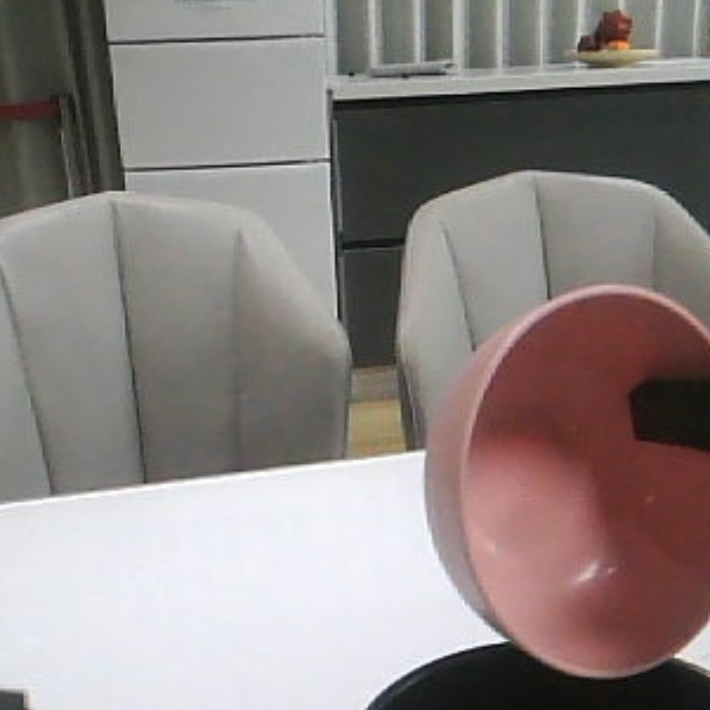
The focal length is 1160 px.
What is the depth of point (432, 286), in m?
1.315
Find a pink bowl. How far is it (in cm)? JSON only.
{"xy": [588, 536], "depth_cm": 43.3}
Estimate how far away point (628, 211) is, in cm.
140.5
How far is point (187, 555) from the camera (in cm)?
81.0
